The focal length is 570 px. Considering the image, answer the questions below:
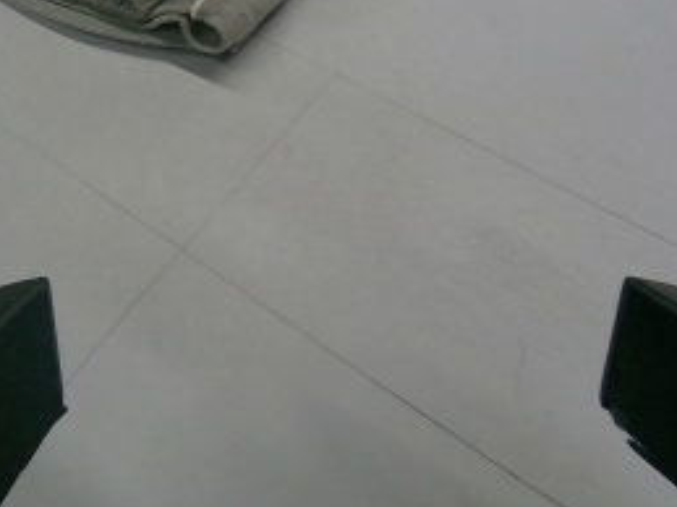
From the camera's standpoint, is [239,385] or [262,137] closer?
[239,385]

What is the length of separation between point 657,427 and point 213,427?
114 mm

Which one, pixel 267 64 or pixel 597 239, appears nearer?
pixel 597 239

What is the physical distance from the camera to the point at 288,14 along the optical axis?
0.238m

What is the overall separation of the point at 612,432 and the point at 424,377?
53 mm

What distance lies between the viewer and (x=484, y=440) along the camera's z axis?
16.5 centimetres

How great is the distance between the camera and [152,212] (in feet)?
0.638

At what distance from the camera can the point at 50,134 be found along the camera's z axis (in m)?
0.208

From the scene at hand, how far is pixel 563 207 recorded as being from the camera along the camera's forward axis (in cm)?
20.0

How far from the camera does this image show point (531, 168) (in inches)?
8.14

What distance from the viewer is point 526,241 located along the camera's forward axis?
0.194m

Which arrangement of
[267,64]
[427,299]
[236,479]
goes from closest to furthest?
[236,479], [427,299], [267,64]

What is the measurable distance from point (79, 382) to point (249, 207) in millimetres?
80

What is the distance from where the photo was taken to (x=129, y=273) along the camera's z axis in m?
0.184

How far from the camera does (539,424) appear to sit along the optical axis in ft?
0.549

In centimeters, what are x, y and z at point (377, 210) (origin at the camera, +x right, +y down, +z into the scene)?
(1.3, -1.5, 19.7)

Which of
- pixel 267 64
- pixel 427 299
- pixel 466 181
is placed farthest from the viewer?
pixel 267 64

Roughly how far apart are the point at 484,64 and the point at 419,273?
0.308 feet

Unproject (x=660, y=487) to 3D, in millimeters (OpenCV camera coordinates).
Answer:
(86, 63, 161)

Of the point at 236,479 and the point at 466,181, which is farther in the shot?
the point at 466,181

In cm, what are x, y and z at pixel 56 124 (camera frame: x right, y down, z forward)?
(-11.0, -5.1, 21.0)

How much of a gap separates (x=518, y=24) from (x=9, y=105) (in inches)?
8.12

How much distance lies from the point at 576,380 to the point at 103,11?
221 mm
